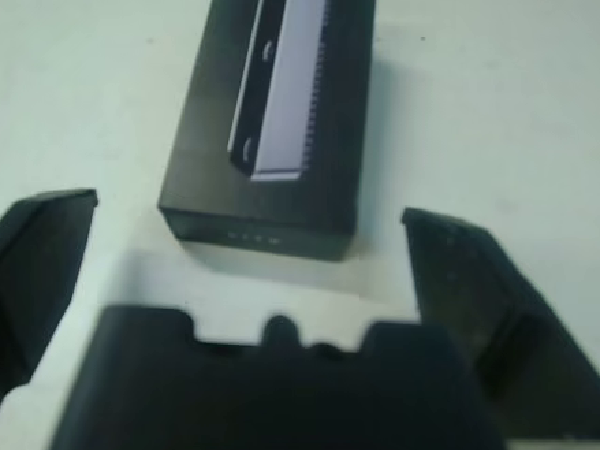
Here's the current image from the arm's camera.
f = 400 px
Prompt: how far is it the point at <193, 246> to the point at <503, 71>
Answer in centimeters. Round it. Number only.
Response: 16

Prompt: how far is it the point at <26, 175> to the point at <483, 255>
Answer in centimeters. Round it. Number only.
Response: 16

Prompt: how far is it the point at <581, 173> to the point at <156, 103>
Answer in centimeters. Round it. Number only.
Response: 17

Prompt: Looking at this photo, would you say the point at <156, 103> is nearer to the camera than the point at <193, 246>? True or false?
Response: false

